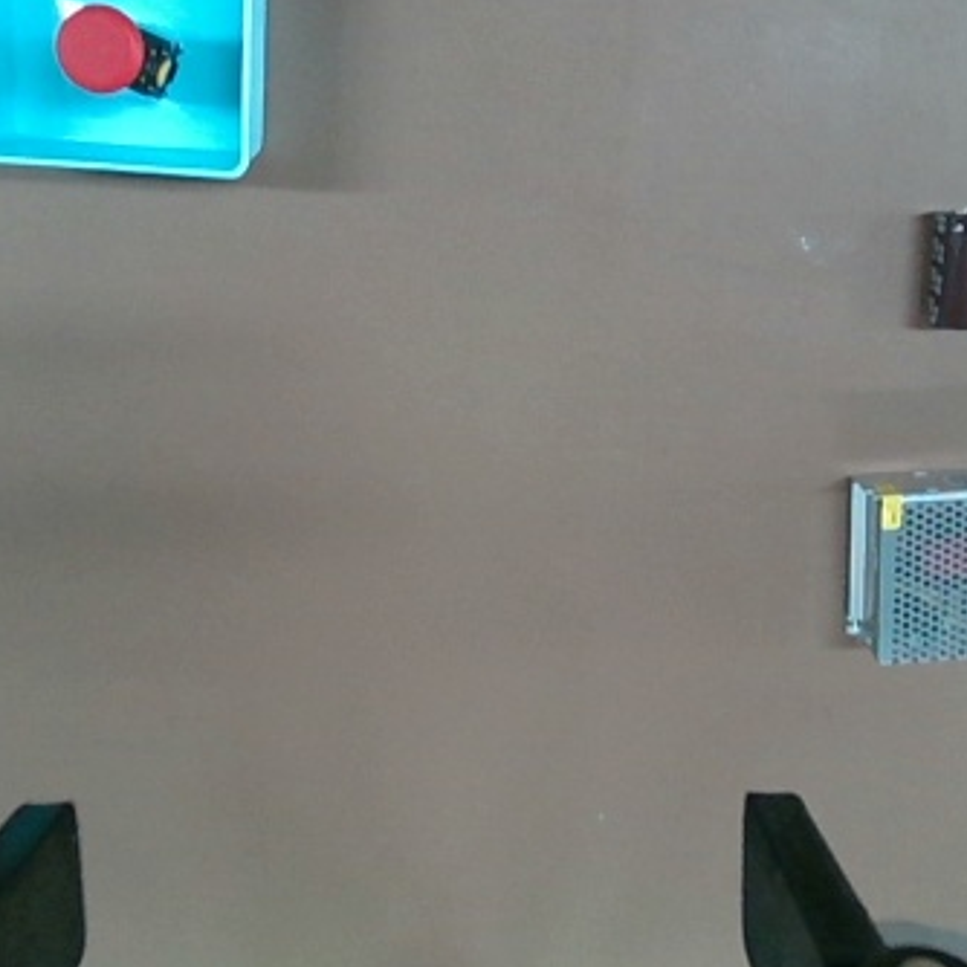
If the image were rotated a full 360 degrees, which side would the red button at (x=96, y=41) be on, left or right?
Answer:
Left
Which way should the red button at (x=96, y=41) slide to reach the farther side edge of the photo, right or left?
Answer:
Right
